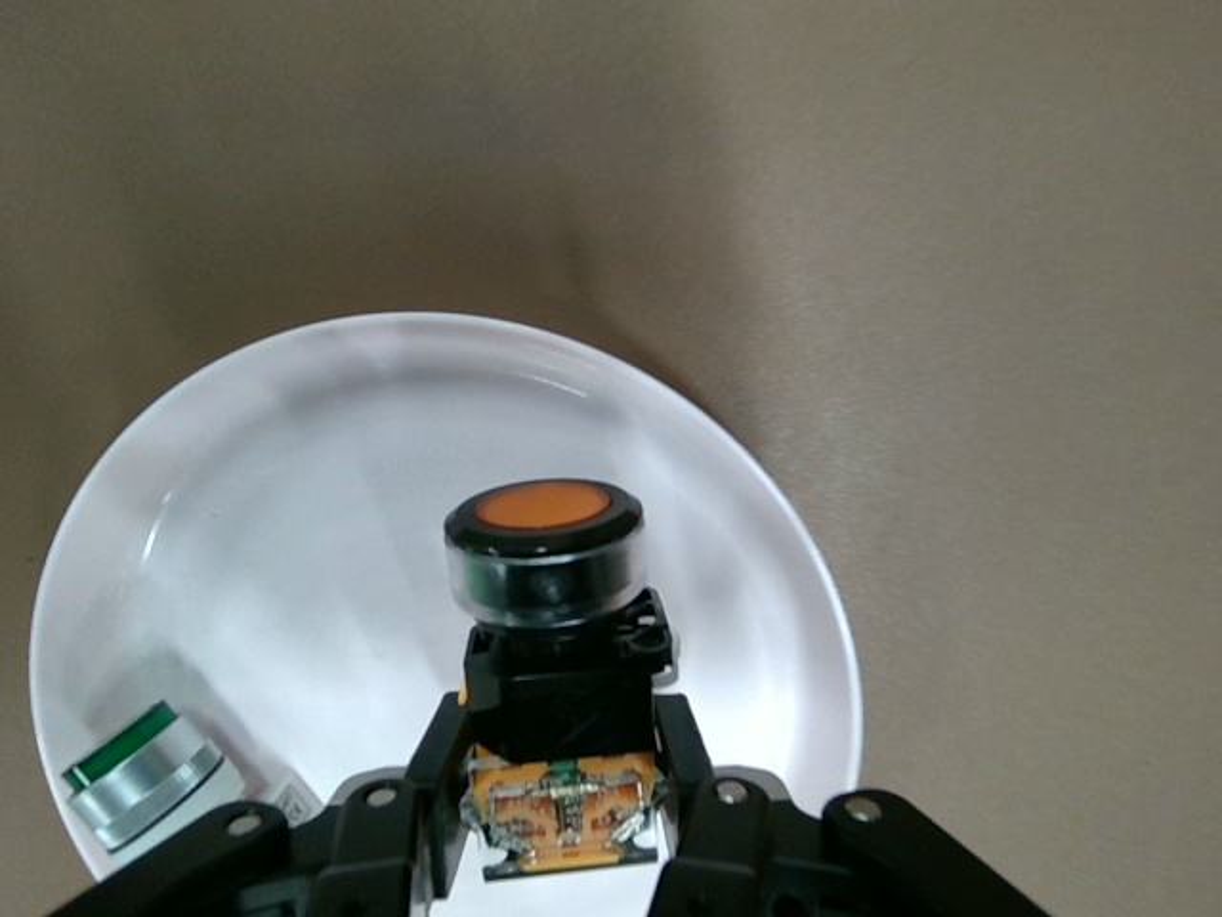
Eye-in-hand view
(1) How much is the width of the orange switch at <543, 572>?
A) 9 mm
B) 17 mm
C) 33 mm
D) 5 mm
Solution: C
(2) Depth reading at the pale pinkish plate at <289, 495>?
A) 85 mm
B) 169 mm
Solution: B
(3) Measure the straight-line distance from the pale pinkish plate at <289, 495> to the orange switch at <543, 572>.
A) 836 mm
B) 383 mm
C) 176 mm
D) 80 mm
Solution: D
